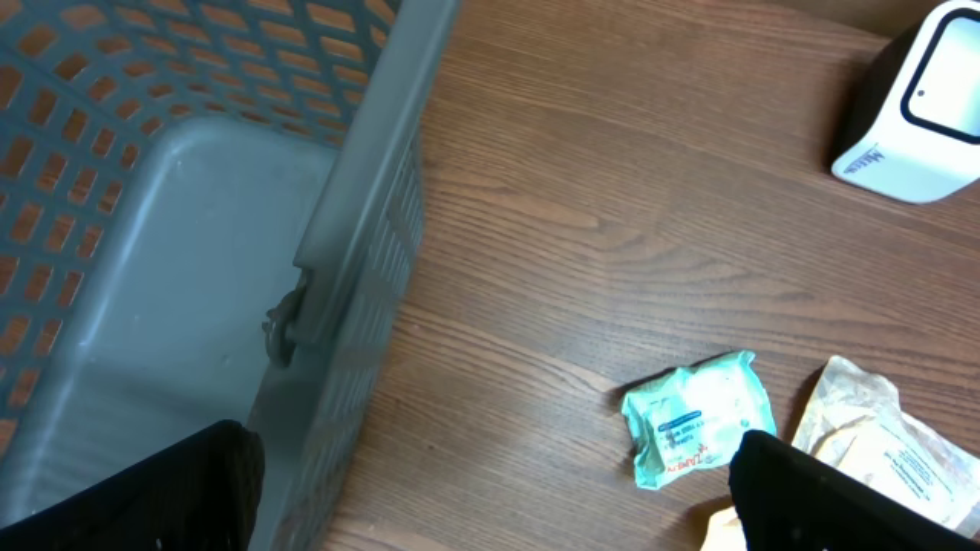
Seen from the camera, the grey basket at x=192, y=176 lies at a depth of 39.8 centimetres.
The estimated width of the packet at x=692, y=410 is 7.4 centimetres.
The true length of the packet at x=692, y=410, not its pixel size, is 10.6 centimetres.
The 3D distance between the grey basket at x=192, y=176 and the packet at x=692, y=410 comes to 43.1 centimetres.
